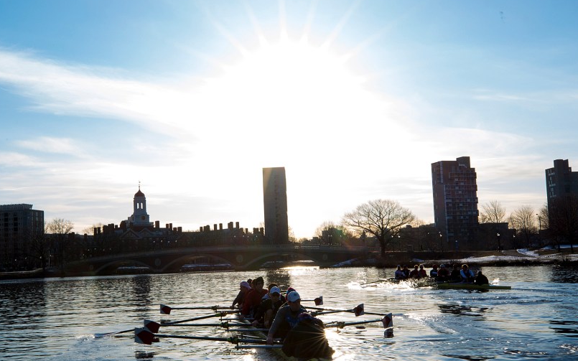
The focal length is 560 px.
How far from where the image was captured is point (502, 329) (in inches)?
826

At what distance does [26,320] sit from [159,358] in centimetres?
1814

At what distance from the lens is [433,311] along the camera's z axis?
27735 mm

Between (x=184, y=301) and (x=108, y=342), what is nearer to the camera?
(x=108, y=342)

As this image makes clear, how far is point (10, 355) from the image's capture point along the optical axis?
18.2 metres

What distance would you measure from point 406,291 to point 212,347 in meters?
26.7

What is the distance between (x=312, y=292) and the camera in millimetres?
47736

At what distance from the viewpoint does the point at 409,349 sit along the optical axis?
56.5 feet

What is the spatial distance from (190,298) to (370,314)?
2247 cm

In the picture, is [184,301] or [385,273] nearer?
[184,301]

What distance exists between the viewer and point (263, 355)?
1716 centimetres

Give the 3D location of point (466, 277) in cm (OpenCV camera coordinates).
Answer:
(1218, 675, 3960)

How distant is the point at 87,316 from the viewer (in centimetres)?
3148

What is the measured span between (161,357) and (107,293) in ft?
131

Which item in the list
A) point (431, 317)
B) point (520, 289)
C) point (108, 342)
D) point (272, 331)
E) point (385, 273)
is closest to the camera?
point (272, 331)

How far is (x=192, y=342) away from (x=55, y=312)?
1920 cm

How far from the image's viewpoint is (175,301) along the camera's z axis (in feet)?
136

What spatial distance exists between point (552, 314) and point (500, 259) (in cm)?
6010

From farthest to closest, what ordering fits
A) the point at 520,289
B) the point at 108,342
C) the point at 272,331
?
the point at 520,289 → the point at 108,342 → the point at 272,331

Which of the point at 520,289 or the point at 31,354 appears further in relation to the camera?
the point at 520,289

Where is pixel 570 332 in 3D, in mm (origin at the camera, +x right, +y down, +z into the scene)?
(9507, 5192, 19643)

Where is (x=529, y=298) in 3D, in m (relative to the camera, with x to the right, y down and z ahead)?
(13.49, 6.68, 32.54)

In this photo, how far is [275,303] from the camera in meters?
19.6
